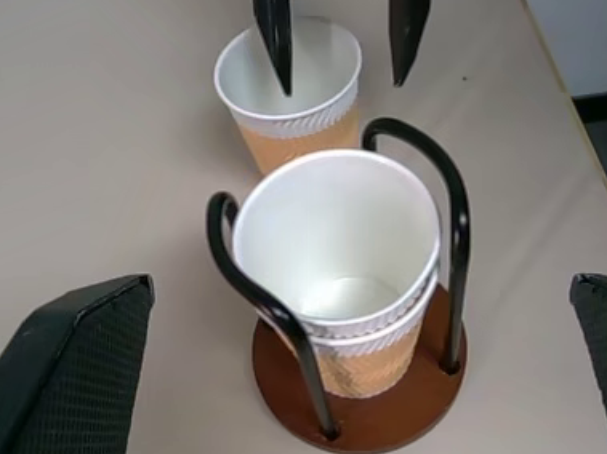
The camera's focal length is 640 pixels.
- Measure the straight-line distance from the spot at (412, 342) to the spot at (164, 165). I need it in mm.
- approximately 207 mm
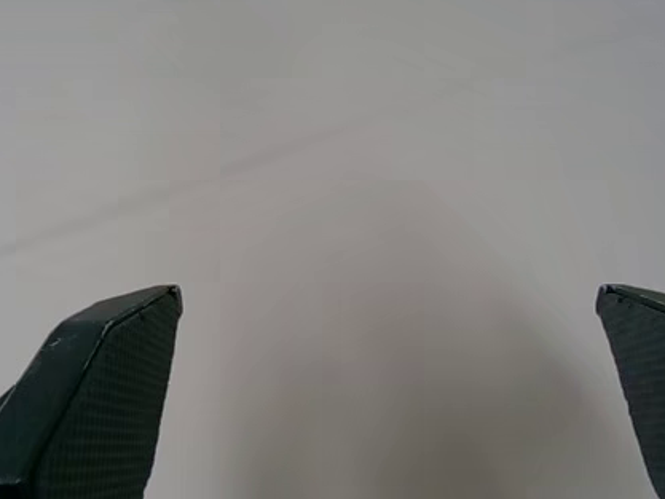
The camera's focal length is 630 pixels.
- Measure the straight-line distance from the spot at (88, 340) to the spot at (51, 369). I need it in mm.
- approximately 6 mm
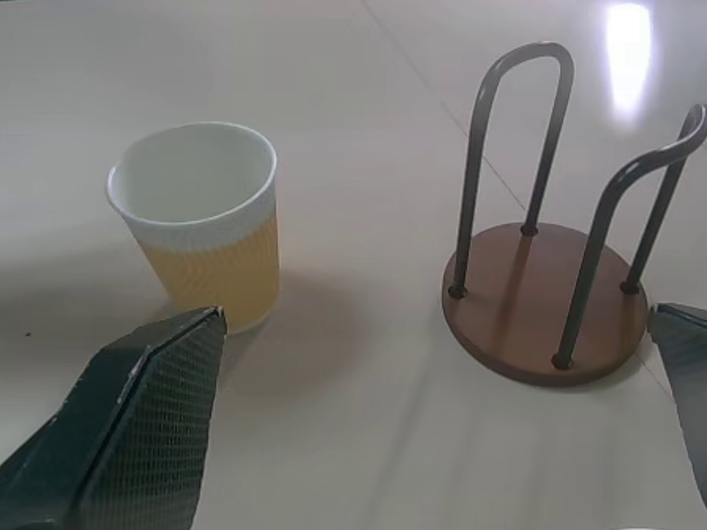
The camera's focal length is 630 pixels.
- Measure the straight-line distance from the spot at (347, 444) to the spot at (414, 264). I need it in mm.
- approximately 113 mm
